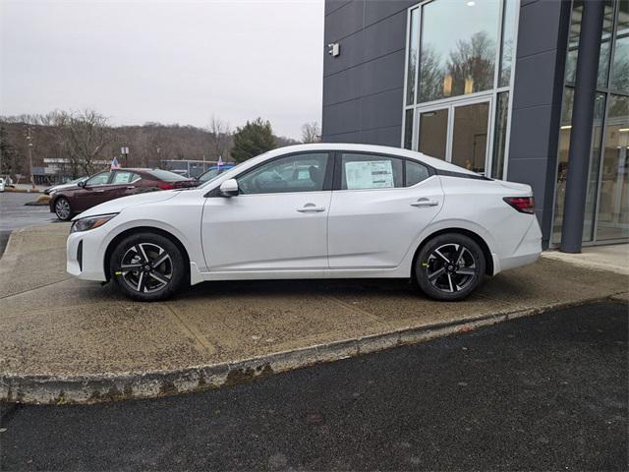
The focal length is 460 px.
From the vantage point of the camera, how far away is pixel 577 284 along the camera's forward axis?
5523mm

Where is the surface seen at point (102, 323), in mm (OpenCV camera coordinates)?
(-1797, 738, 3910)

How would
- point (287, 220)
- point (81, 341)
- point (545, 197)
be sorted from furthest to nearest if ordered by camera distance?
point (545, 197)
point (287, 220)
point (81, 341)

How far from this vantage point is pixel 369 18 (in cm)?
1109

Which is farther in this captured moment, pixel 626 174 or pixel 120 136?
pixel 120 136

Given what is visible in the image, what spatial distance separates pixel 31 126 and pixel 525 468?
267 feet

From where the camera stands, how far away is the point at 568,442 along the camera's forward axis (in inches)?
96.1

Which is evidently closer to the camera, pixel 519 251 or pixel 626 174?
pixel 519 251

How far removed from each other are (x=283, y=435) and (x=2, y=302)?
3634mm

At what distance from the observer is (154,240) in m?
4.32

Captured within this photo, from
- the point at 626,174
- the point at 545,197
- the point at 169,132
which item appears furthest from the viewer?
the point at 169,132

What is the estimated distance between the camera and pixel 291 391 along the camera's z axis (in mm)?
2996

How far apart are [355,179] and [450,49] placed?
5931mm

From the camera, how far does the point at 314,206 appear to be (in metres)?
4.37

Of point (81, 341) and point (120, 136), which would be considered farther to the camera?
point (120, 136)

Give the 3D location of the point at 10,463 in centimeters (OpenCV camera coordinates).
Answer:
(-151, 113, 229)

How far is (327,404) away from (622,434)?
1.63m

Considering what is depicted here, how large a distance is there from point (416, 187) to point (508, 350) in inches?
68.7

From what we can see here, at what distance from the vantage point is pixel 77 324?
12.8 feet

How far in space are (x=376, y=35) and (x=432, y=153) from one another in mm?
3479

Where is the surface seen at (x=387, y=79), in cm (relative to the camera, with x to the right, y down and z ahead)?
(168, -361, 1060)

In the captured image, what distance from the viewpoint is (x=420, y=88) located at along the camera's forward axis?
9.75 meters

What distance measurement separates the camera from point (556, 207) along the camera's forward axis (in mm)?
7609
